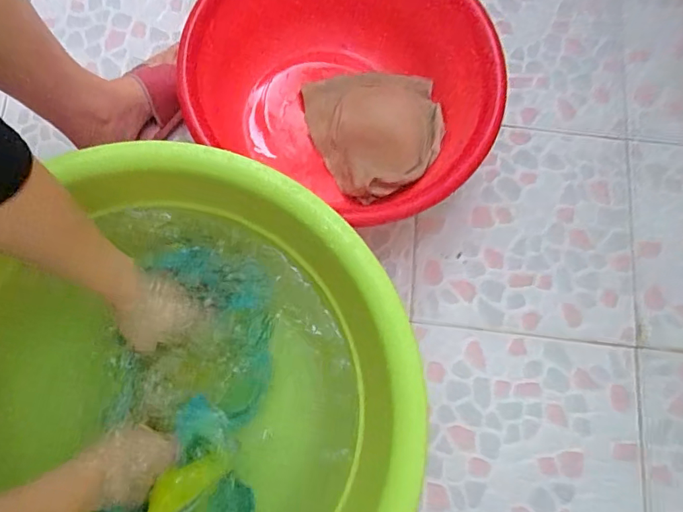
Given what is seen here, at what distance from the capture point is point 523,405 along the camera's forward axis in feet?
2.165

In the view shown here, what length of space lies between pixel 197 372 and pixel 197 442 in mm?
68

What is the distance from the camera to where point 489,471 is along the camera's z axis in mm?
631

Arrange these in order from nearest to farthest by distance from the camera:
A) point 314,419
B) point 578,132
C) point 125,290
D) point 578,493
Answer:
point 125,290
point 314,419
point 578,493
point 578,132

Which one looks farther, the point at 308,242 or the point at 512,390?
the point at 512,390

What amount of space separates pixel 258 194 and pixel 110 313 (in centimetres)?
19.0

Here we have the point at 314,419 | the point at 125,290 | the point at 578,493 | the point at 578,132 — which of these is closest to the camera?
the point at 125,290

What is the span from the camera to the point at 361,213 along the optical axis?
556 millimetres

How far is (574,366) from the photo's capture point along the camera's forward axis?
68.5 centimetres

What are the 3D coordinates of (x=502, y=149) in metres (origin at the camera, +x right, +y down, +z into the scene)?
(0.219, -0.149, 0.751)

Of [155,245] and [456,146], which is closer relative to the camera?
[155,245]

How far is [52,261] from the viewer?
1.281 ft

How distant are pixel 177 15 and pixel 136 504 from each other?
655mm

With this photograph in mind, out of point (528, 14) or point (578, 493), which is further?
point (528, 14)

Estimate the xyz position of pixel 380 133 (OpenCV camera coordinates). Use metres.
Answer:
(0.045, -0.160, 0.665)

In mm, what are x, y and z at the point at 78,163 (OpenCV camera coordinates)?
(-253, -90, 437)

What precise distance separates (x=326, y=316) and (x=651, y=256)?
0.479 metres

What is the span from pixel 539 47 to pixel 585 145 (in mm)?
161

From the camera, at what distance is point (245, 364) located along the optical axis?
0.495 metres

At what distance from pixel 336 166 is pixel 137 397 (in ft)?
1.339

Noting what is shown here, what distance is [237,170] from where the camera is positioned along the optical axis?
47.3 cm

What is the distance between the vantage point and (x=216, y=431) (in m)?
0.473

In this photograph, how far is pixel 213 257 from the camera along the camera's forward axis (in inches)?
20.00
